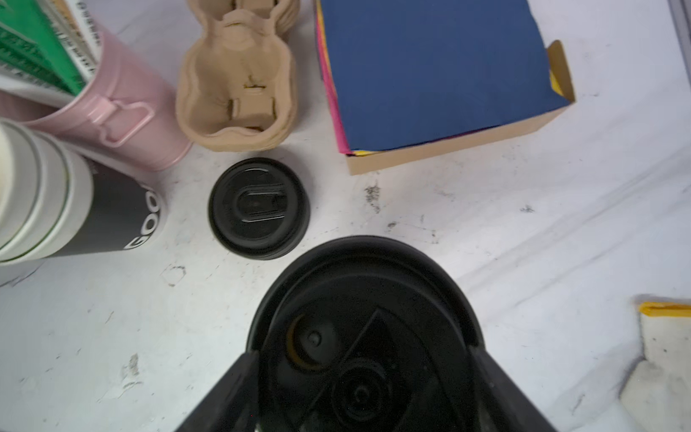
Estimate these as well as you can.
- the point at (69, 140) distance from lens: 23.1 cm
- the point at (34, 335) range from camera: 30.6 cm
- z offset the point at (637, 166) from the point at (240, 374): 19.1 cm
